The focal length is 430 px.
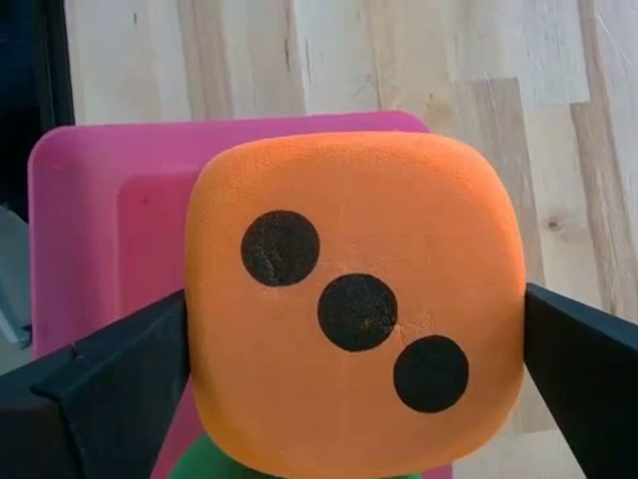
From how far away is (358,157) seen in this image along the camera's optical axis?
8.7 cm

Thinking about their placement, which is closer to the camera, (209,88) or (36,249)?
(36,249)

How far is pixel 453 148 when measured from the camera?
0.294 feet

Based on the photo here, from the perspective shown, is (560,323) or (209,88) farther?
(209,88)

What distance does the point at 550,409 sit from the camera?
92mm

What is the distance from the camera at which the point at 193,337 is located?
0.09 metres

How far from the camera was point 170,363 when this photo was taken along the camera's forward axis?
0.09 metres

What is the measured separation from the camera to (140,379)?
79mm

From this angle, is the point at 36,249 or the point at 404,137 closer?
the point at 404,137

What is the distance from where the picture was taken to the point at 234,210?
8.7cm

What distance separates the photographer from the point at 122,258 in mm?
260

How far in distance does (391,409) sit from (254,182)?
5.4 cm

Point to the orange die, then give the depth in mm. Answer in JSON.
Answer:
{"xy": [354, 306], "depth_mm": 88}

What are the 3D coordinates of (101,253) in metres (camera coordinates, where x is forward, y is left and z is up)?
(0.245, 0.123, -0.008)

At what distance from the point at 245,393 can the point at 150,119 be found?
8.77 inches

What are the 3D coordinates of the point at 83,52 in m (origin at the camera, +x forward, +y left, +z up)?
(0.266, 0.146, 0.116)

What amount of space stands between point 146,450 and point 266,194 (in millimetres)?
54

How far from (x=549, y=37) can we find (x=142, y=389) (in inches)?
11.78
